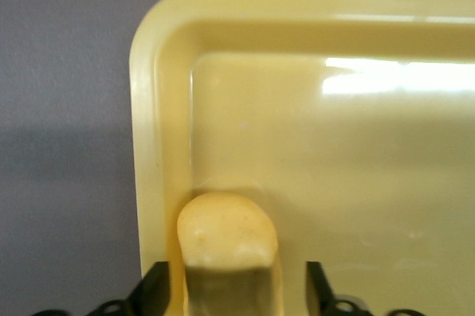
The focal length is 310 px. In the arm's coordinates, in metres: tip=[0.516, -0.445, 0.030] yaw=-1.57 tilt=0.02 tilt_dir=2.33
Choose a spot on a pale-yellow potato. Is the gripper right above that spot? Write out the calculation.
Pale-yellow potato: pixel (226, 232)
Going straight down, the gripper lands at: (239, 280)
Error right in the picture ≈ -0.006 m
Error up in the picture ≈ 0.028 m
Picture right, in the arm's axes = (cos(yaw), sin(yaw)) = (cos(-1.57), sin(-1.57)) = (0.001, -1.000)
Picture up, in the arm's axes = (-sin(yaw), cos(yaw)) = (1.000, 0.001)
Move = error right × picture right + error up × picture up = -0.006 × (0.001, -1.000) + 0.028 × (1.000, 0.001) = (0.028, 0.006) m
Goal = tip + move = (0.516, -0.445) + (0.028, 0.006) = (0.544, -0.439) m
Distance to move = √(0.028² + 0.006²) = 0.029 m
Lined up (within 0.02 m)? 0.029 ≥ 0.02, so no
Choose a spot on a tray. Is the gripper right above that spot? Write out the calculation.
Tray: pixel (383, 177)
Going straight down, the gripper lands at: (239, 280)
Error right in the picture ≈ 0.092 m
Error up in the picture ≈ 0.053 m
Picture right, in the arm's axes = (cos(yaw), sin(yaw)) = (cos(-1.57), sin(-1.57)) = (0.001, -1.000)
Picture up, in the arm's axes = (-sin(yaw), cos(yaw)) = (1.000, 0.001)
Move = error right × picture right + error up × picture up = 0.092 × (0.001, -1.000) + 0.053 × (1.000, 0.001) = (0.053, -0.092) m
Goal = tip + move = (0.516, -0.445) + (0.053, -0.092) = (0.569, -0.537) m
Distance to move = √(0.053² + (-0.092)²) = 0.106 m
Lined up (within 0.02 m)? 0.106 ≥ 0.02, so no
